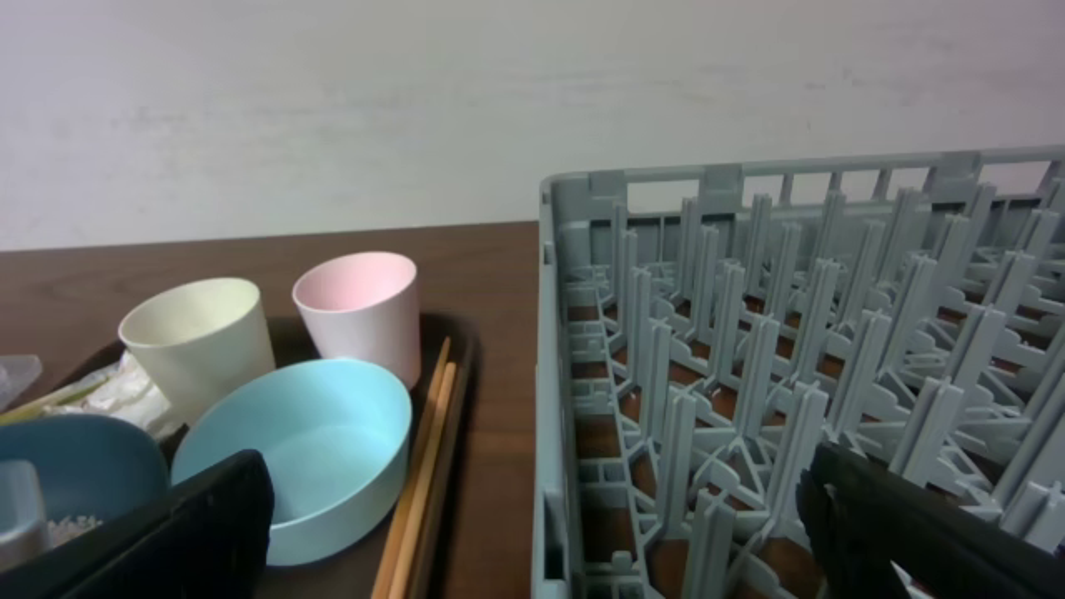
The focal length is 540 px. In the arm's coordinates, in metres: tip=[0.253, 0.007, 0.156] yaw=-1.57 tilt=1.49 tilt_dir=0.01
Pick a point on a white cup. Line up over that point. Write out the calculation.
White cup: at (190, 348)
Spot straight below the gripper: below the image
Error right in the image: about -0.195 m
Error up in the image: about 0.177 m
Image right, in the arm's axes = (cos(yaw), sin(yaw)) = (cos(-1.57), sin(-1.57)) = (0.001, -1.000)
Image up, in the arm's axes = (-sin(yaw), cos(yaw)) = (1.000, 0.001)
Move = error right * image right + error up * image up = -0.195 * (0.001, -1.000) + 0.177 * (1.000, 0.001) = (0.177, 0.195) m
New position = tip + move = (0.253, 0.007) + (0.177, 0.195) = (0.430, 0.202) m
Length of the move = sqrt(0.177^2 + 0.195^2) = 0.263 m
Lined up to begin with (within 0.02 m)? 0.263 >= 0.02, so no
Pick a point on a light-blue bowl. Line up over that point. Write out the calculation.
Light-blue bowl: at (320, 415)
Spot straight below the gripper: below the image
Error right in the image: about -0.144 m
Error up in the image: about 0.190 m
Image right, in the arm's axes = (cos(yaw), sin(yaw)) = (cos(-1.57), sin(-1.57)) = (0.001, -1.000)
Image up, in the arm's axes = (-sin(yaw), cos(yaw)) = (1.000, 0.001)
Move = error right * image right + error up * image up = -0.144 * (0.001, -1.000) + 0.190 * (1.000, 0.001) = (0.190, 0.144) m
New position = tip + move = (0.253, 0.007) + (0.190, 0.144) = (0.443, 0.151) m
Length of the move = sqrt(0.190^2 + 0.144^2) = 0.238 m
Lined up to begin with (within 0.02 m)? 0.238 >= 0.02, so no
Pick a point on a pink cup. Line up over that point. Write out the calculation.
Pink cup: at (356, 292)
Spot straight below the gripper: below the image
Error right in the image: about -0.130 m
Error up in the image: about 0.263 m
Image right, in the arm's axes = (cos(yaw), sin(yaw)) = (cos(-1.57), sin(-1.57)) = (0.001, -1.000)
Image up, in the arm's axes = (-sin(yaw), cos(yaw)) = (1.000, 0.001)
Move = error right * image right + error up * image up = -0.130 * (0.001, -1.000) + 0.263 * (1.000, 0.001) = (0.263, 0.130) m
New position = tip + move = (0.253, 0.007) + (0.263, 0.130) = (0.516, 0.137) m
Length of the move = sqrt(0.263^2 + 0.130^2) = 0.293 m
Lined up to begin with (within 0.02 m)? 0.293 >= 0.02, so no
